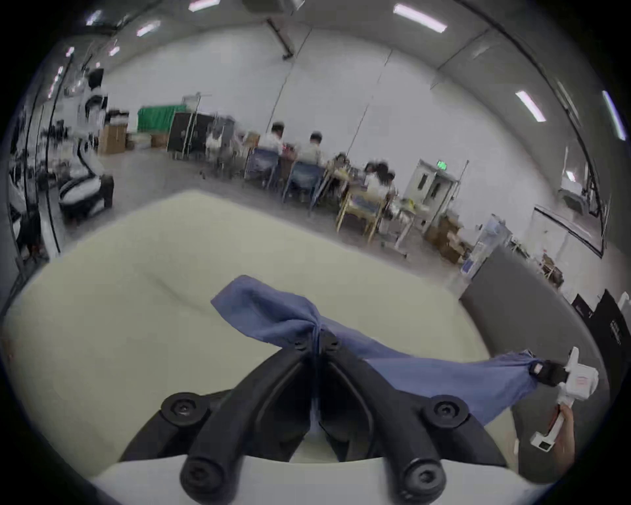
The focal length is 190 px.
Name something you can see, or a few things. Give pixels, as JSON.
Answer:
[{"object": "shirt", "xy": [427, 375]}]

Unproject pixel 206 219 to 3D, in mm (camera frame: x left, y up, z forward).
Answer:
(514, 159, 777)

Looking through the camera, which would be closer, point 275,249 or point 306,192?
point 275,249

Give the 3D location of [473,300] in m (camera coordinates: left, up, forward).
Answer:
(-1.033, -0.306, 0.912)

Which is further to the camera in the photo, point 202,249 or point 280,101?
point 280,101

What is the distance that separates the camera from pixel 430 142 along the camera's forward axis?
4256mm

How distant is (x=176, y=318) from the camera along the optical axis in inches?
13.80

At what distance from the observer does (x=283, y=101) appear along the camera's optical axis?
4.286 m

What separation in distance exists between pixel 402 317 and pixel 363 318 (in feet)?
0.671

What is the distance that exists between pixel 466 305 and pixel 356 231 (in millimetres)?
2265

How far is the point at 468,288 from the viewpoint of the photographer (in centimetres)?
98.9

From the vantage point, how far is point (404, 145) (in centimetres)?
446.6

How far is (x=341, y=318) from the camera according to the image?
0.570 metres

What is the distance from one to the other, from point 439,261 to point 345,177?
283.4 cm

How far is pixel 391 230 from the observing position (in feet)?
12.352

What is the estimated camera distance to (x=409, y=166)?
4.720 meters

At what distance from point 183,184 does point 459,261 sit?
6.775 meters

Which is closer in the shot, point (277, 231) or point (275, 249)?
point (275, 249)
